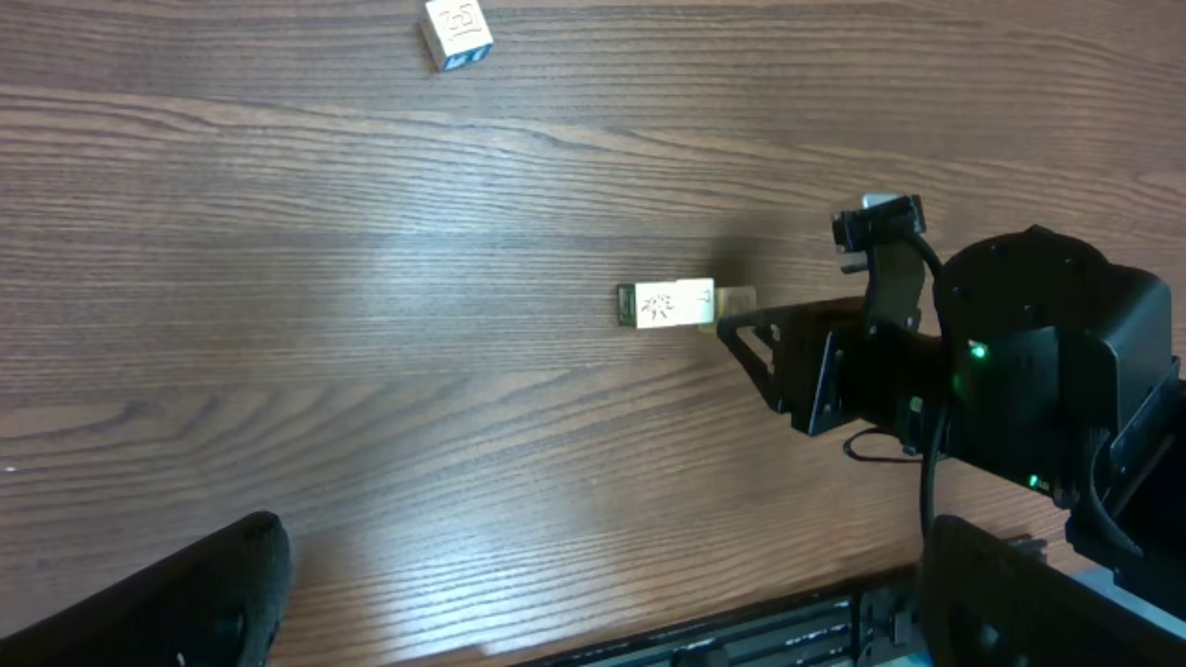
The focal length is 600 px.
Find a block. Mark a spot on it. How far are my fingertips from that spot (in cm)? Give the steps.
Where the fingertips would meet: pixel (589, 548), depth ≈ 9.5 cm
Block: pixel (656, 304), depth ≈ 40.0 cm
Forward = object depth − fingertip depth = 40.0 − 9.5 = 30.5 cm
Right of the fingertips ≈ 4.1 cm
Down from the fingertips ≈ -5.4 cm
Distance = √(forward² + right² + down²) = √(30.5² + 4.1² + (-5.4)²) = 31.2 cm
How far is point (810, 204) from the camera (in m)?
0.476
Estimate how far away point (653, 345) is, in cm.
43.5
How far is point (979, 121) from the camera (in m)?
0.535
